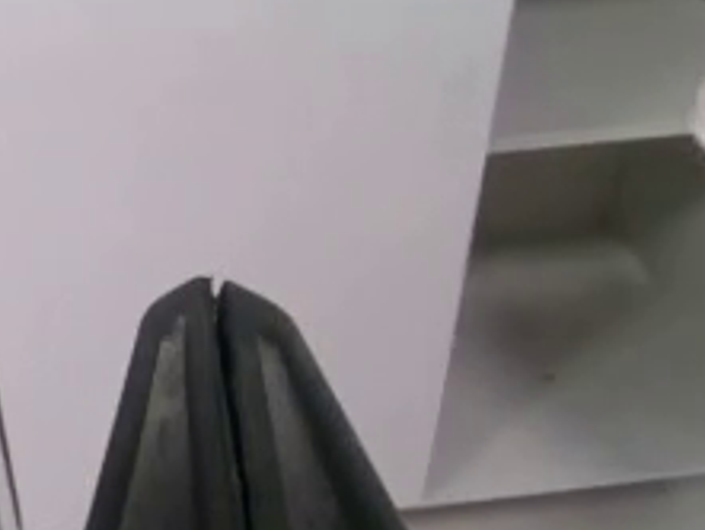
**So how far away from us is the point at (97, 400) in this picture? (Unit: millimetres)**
523

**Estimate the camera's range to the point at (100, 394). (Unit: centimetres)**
52.1

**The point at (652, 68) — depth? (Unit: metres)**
0.640

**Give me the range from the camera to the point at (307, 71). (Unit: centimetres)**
45.4

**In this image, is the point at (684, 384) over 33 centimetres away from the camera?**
Yes

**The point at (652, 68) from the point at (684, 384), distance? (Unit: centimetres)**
21.3

